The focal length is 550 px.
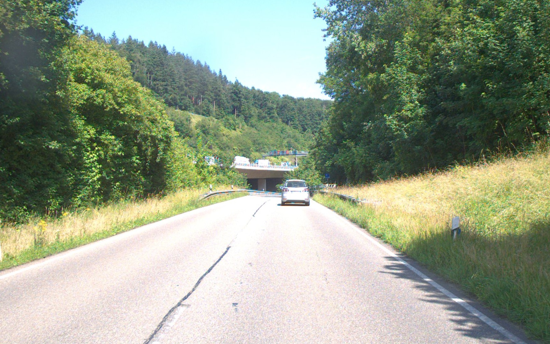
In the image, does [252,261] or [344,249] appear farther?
[344,249]

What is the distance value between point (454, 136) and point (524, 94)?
9753 mm

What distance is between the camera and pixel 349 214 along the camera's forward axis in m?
21.7

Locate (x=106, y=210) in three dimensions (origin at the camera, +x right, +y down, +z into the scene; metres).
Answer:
(-6.17, 1.34, 20.38)

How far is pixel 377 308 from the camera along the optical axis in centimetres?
660

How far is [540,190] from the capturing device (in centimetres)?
1445

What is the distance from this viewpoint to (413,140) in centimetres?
3474

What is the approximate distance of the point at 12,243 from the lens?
11.2 meters

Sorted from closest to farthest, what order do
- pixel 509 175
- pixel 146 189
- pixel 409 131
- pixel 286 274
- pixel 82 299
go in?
pixel 82 299 < pixel 286 274 < pixel 509 175 < pixel 146 189 < pixel 409 131

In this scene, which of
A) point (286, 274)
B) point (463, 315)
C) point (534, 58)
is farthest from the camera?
point (534, 58)

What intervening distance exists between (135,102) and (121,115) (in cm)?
109

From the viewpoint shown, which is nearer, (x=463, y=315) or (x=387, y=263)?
(x=463, y=315)

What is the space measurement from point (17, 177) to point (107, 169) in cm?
582

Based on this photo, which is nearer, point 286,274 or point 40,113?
point 286,274

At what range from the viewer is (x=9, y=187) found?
14.5 m

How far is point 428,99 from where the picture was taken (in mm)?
36351

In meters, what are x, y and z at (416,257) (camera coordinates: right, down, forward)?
(2.72, 1.58, 10.52)

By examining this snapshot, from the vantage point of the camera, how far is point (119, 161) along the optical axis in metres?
23.1

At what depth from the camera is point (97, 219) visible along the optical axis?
16.7 m

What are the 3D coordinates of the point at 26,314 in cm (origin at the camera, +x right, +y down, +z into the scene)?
(-284, 155, 639)

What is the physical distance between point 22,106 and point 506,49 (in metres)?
22.9

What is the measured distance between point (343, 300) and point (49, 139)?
11.6 metres

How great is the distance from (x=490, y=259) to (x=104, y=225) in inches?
453
